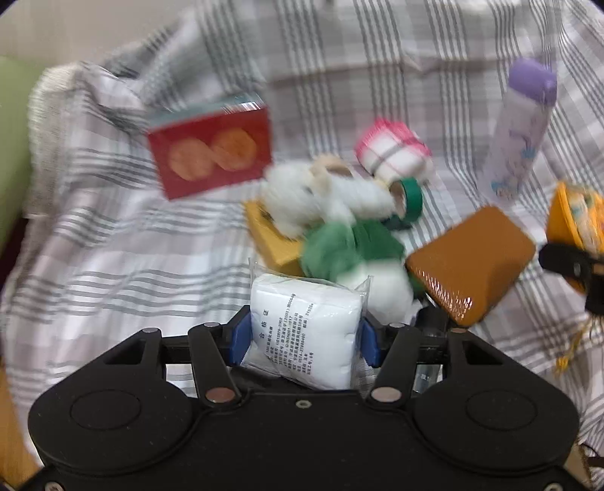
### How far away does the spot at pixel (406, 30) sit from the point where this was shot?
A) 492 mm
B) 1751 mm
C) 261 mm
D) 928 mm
C

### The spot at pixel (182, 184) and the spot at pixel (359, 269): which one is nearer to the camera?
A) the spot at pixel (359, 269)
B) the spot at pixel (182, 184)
A

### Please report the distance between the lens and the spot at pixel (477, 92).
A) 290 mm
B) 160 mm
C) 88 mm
A

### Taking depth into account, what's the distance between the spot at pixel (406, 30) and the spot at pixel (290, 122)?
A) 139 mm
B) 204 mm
B

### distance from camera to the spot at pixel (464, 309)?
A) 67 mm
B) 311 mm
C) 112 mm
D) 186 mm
D

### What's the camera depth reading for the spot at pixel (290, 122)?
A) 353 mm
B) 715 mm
A

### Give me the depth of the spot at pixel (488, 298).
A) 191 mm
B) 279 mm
A

